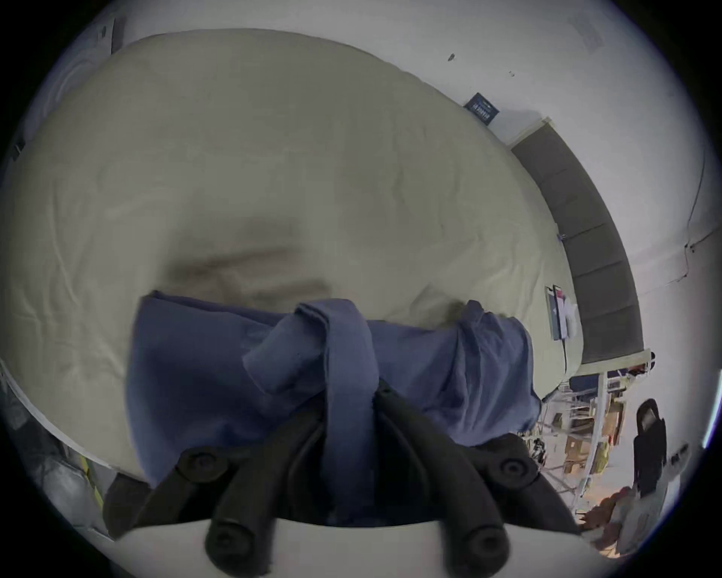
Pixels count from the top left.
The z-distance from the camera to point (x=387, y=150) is 0.250 m.
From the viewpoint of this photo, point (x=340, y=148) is 0.212 m away.
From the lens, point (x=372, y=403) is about 0.084 m away.
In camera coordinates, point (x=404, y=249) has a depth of 0.212 m.
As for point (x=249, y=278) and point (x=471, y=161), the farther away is point (x=471, y=161).
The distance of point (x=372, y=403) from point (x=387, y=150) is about 0.293 m.
